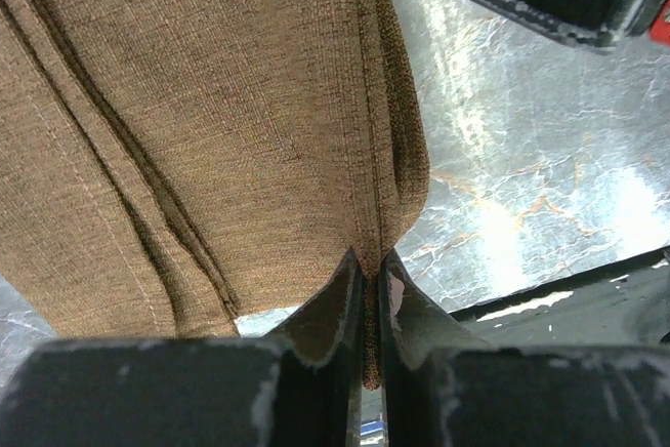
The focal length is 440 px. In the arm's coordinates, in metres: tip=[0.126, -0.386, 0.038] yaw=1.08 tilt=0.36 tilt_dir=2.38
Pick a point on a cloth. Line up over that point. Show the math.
Cloth: pixel (180, 136)
Where the gripper would land: (365, 218)
Error right in the picture: about -0.061 m
Error up in the picture: about 0.037 m
Picture right, in the arm's axes = (cos(yaw), sin(yaw)) = (cos(1.08), sin(1.08)) = (0.471, 0.882)
Picture up, in the arm's axes = (-sin(yaw), cos(yaw)) = (-0.882, 0.471)
Move = error right * picture right + error up * picture up = -0.061 * (0.471, 0.882) + 0.037 * (-0.882, 0.471) = (-0.061, -0.036) m
New position = tip + move = (0.126, -0.386) + (-0.061, -0.036) = (0.065, -0.422) m
Distance to move = sqrt((-0.061)^2 + (-0.036)^2) = 0.071 m
Lined up before moving (within 0.02 m)? 0.071 >= 0.02, so no
